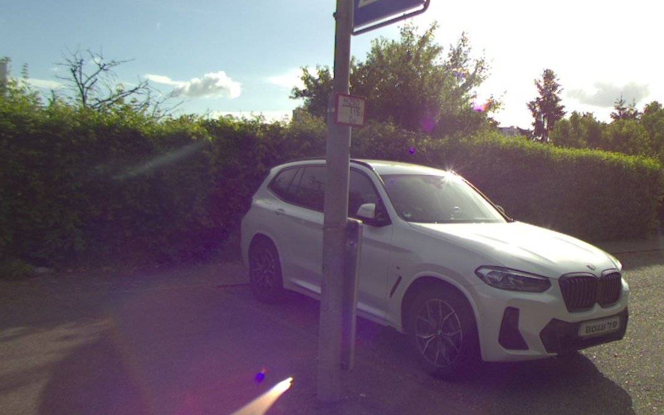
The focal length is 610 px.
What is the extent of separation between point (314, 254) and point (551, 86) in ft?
204

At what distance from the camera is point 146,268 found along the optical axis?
28.0ft

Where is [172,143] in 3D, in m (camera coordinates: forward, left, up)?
(8.92, 2.28, 0.89)

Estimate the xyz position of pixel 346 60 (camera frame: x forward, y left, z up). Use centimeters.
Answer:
(405, -10, 94)

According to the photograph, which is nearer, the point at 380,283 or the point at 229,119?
the point at 380,283

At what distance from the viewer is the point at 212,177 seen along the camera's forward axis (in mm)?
9371

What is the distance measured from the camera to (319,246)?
6143mm

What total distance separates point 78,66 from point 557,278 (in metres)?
18.9

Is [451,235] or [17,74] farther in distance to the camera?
[17,74]

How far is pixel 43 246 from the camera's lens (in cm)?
792

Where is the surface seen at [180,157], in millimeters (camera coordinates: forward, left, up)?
(8956, 2187, 693)

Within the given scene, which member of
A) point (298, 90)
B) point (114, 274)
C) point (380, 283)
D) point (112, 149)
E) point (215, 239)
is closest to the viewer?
point (380, 283)

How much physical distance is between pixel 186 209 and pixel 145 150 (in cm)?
102

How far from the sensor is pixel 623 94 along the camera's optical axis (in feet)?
192

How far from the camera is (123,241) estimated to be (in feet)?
28.5

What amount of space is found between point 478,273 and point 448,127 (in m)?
13.0

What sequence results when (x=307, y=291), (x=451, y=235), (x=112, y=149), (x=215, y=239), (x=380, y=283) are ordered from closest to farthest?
(x=451, y=235)
(x=380, y=283)
(x=307, y=291)
(x=112, y=149)
(x=215, y=239)

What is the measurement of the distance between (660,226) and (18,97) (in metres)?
17.5

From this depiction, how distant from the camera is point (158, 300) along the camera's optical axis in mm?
6675

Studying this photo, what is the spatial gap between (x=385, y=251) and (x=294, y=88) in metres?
10.8

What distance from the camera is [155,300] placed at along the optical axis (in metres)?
6.64

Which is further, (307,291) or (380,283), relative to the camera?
(307,291)

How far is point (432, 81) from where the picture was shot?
1465 centimetres
